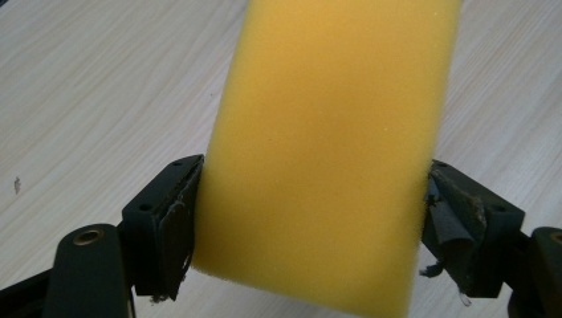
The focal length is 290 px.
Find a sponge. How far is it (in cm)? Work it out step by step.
Pixel: (309, 216)
Edge pixels: (215, 124), (429, 161)
Size in the image = √((429 − 215)² + (161 − 124)²) = 217 px
Physical size ≈ 6.6 cm
Depth = focal length × physical size / size in the image = 290 × 6.6 / 217 = 8.8 cm
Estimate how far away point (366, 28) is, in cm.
8.4
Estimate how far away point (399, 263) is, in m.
0.080
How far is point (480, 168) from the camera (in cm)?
19.3
